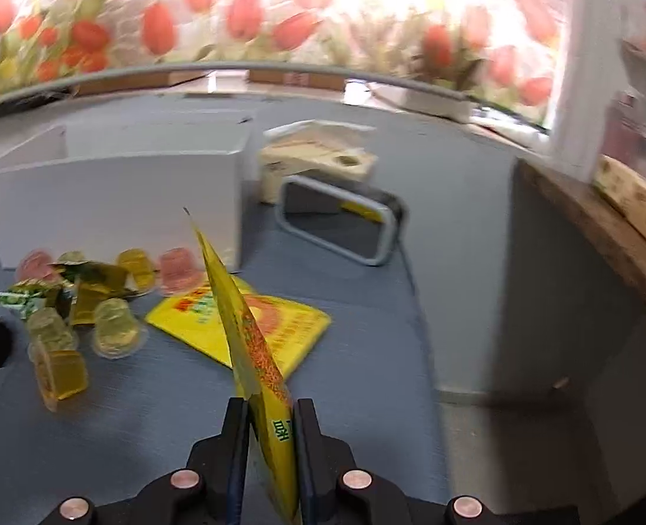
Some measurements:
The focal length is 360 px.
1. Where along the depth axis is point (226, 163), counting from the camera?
About 29.3 centimeters.
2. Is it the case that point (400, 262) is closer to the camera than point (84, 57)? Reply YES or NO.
YES.
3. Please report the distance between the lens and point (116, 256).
About 31.8 centimeters.
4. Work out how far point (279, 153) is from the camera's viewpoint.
About 43.7 centimeters.
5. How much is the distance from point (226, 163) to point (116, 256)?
About 14.8 centimeters.
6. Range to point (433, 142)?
About 60.1 centimeters.
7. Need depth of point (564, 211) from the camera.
About 44.6 centimeters.
